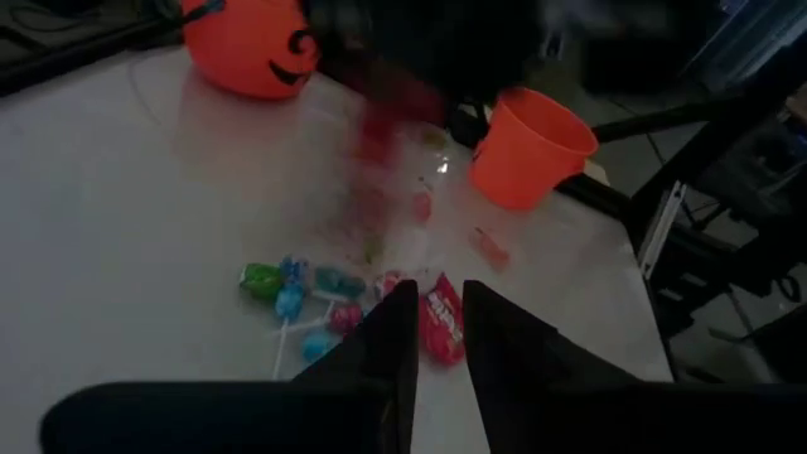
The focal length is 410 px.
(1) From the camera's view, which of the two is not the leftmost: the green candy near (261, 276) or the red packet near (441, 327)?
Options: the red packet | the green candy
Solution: the red packet
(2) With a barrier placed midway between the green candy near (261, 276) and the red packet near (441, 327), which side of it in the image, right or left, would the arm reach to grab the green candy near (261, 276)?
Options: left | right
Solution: left
